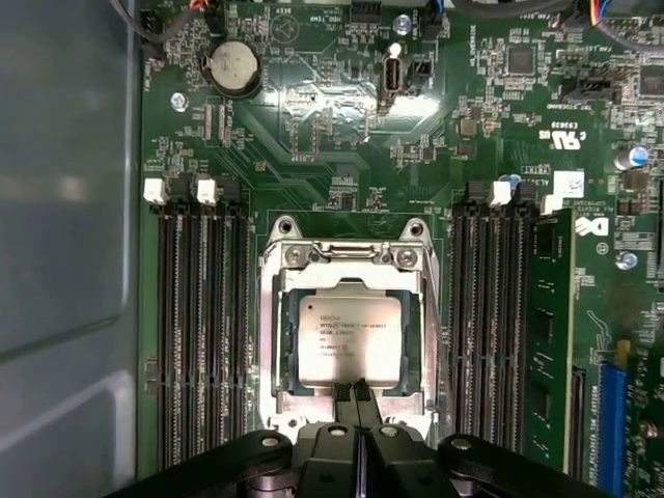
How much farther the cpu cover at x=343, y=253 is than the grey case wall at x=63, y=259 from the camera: 4.1 centimetres.
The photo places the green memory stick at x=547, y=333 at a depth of 15.9 centimetres.
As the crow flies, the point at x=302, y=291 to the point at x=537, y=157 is 11.7 centimetres.
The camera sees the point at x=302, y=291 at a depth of 16.9 centimetres.
